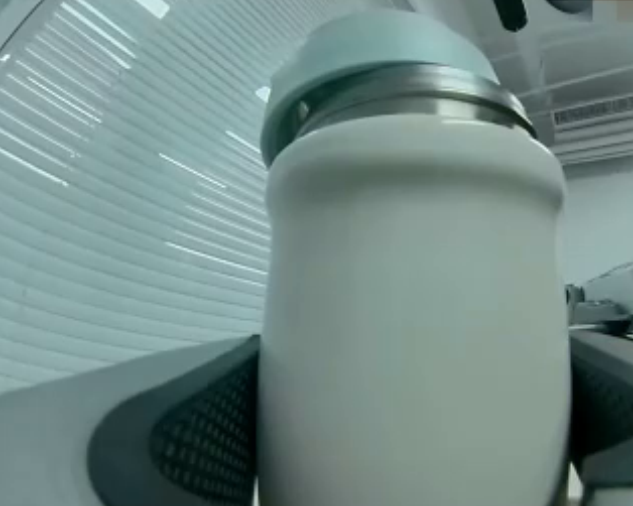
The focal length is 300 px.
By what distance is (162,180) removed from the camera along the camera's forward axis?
0.459 metres

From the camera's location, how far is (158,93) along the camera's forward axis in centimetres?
43.9

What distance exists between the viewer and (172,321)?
47.1 cm

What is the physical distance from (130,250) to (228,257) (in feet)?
0.526

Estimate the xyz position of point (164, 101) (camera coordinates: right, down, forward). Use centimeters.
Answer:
(-25.4, -22.7, 44.7)

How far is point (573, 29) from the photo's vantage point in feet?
4.628

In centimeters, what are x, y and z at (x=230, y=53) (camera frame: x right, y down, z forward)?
(-18.5, -37.2, 52.2)

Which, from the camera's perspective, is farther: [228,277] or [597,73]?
[597,73]

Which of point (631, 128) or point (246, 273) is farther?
point (631, 128)

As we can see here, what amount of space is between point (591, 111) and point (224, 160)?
2954 mm

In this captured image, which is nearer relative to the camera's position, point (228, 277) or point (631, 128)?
point (228, 277)

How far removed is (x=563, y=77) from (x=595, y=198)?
1.261m

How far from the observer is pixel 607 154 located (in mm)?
1844

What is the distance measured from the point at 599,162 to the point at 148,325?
3653 millimetres

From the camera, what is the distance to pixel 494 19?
5.546 feet

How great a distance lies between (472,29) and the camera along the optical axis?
1813 millimetres

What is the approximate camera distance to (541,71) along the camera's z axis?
6.216 feet
